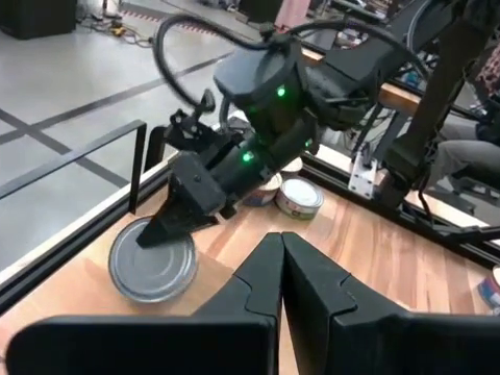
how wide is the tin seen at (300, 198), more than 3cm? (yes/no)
yes
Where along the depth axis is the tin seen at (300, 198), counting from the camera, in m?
0.594m or so.
